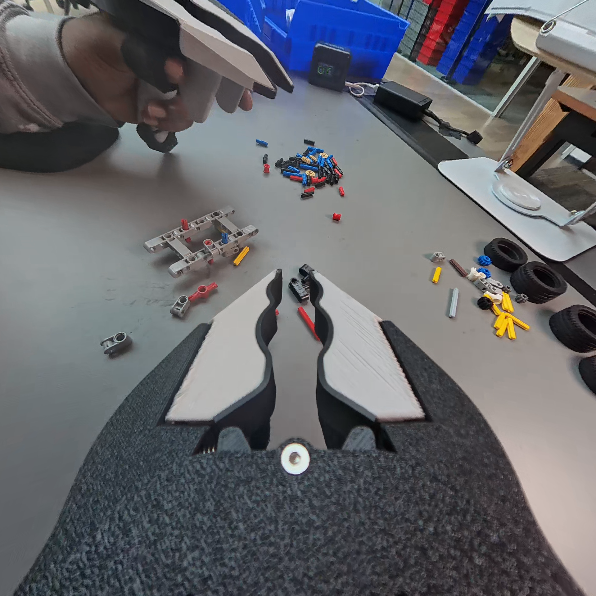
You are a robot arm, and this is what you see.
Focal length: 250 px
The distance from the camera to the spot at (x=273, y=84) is 17.8 centimeters.
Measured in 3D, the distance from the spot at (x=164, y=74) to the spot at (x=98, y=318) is 18.4 centimeters.
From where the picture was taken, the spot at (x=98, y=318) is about 17.4 centimeters away.
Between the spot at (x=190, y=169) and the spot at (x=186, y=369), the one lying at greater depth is the spot at (x=190, y=169).
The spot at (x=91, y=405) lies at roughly 14.6 centimeters from the camera.
